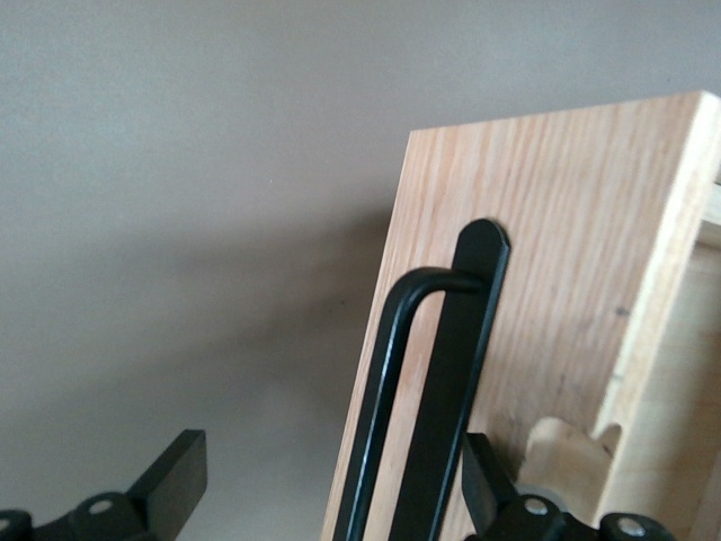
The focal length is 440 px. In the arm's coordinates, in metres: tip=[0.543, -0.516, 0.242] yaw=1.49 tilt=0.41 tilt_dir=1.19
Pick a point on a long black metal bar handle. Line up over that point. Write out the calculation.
Long black metal bar handle: pixel (424, 396)
Spot straight below the gripper: (331, 416)
Offset right in the picture ~ 0.039 m
Offset up in the picture ~ 0.000 m
Picture right, in the arm's axes = (cos(yaw), sin(yaw)) = (cos(1.49), sin(1.49)) = (0.081, 0.997)
Picture up, in the arm's axes = (-sin(yaw), cos(yaw)) = (-0.997, 0.081)
Move = offset right * picture right + offset up * picture up = 0.039 * (0.081, 0.997) + 0.000 * (-0.997, 0.081) = (0.003, 0.039) m
Goal = tip + move = (0.543, -0.516) + (0.003, 0.039) = (0.546, -0.477) m
Length of the move = sqrt(0.003**2 + 0.039**2) = 0.039 m
Lined up to begin with (within 0.02 m)? 0.039 >= 0.02, so no
